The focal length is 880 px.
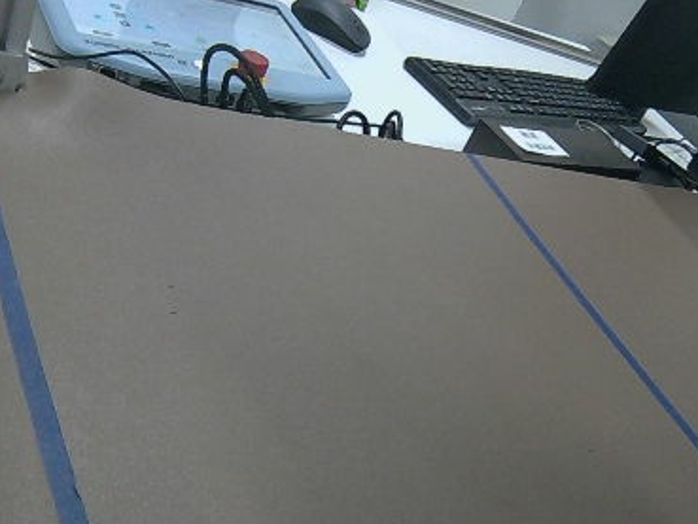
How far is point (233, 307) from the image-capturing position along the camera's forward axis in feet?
1.558

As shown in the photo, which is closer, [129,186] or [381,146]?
[129,186]

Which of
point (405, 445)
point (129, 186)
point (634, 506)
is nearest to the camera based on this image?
point (405, 445)

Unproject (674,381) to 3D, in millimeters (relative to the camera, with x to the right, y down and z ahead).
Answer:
(232, 85, 604)

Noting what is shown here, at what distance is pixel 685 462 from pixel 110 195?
0.381 metres

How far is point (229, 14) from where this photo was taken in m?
0.999

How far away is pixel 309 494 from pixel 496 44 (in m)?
1.197

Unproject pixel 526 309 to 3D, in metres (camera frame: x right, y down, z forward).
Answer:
(0.123, 0.033, 0.599)

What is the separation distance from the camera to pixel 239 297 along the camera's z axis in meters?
0.484

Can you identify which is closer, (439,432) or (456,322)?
(439,432)

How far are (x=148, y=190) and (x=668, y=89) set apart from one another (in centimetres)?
71.3

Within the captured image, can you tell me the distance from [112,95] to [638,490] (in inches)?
16.26

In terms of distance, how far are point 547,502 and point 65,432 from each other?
0.789 ft

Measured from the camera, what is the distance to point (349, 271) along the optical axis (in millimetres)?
547

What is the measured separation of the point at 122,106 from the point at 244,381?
241 mm

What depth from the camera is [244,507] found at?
14.65 inches

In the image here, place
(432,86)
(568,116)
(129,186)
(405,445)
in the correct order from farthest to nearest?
(568,116) → (432,86) → (129,186) → (405,445)

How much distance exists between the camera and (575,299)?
2.104ft

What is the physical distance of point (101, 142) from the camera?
547 mm

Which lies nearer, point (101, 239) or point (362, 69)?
point (101, 239)

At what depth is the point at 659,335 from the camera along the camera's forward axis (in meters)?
0.649

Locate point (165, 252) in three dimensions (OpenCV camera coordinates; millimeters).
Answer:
(-99, -5, 490)

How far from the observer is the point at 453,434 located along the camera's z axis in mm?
463
